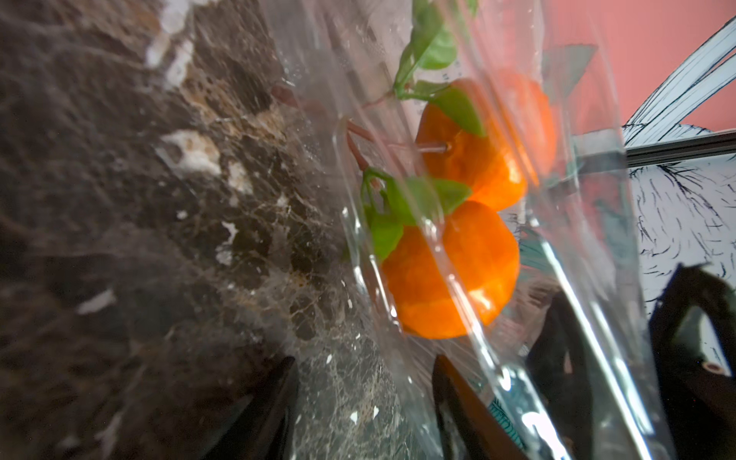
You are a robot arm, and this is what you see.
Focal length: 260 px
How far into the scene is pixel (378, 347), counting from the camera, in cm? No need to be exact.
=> 17 cm
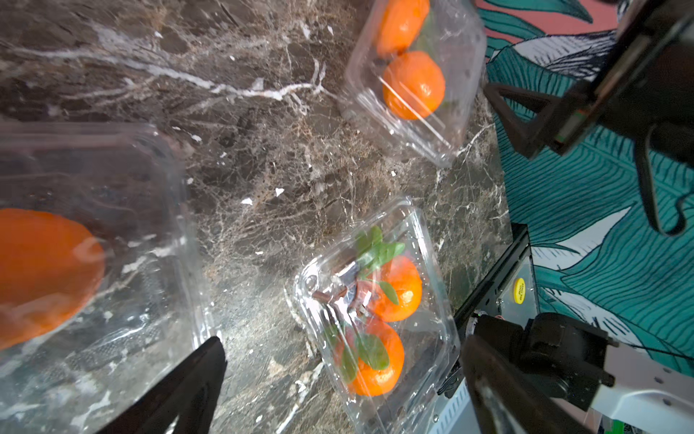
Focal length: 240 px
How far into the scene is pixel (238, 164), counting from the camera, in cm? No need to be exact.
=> 19 cm
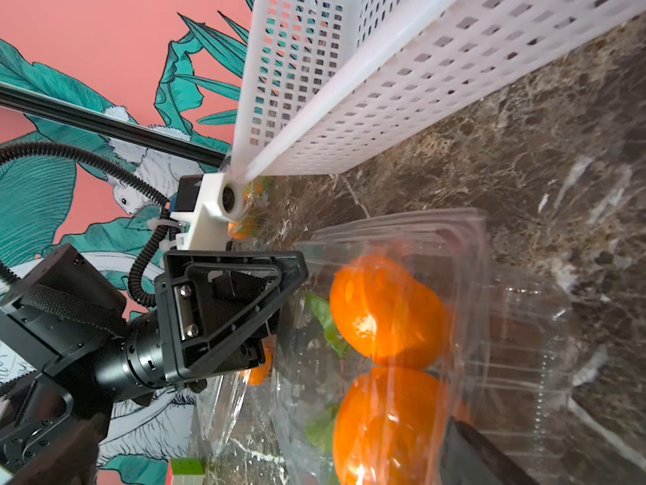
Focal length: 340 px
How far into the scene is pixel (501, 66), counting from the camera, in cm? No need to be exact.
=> 18 cm
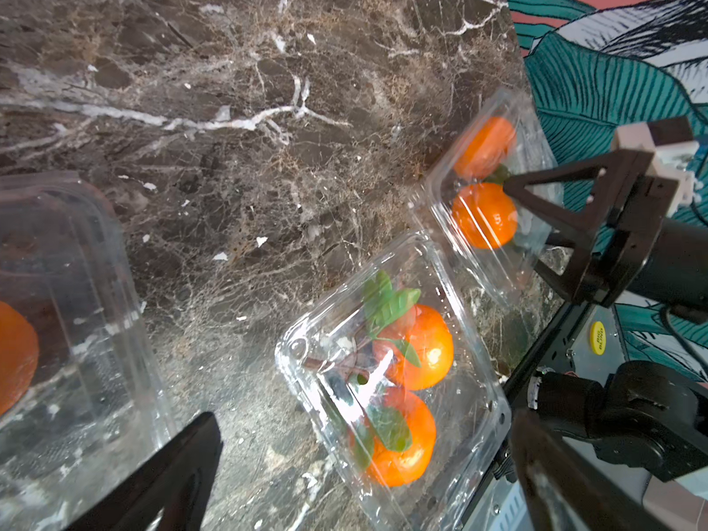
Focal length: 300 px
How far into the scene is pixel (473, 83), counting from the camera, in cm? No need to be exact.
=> 36 cm
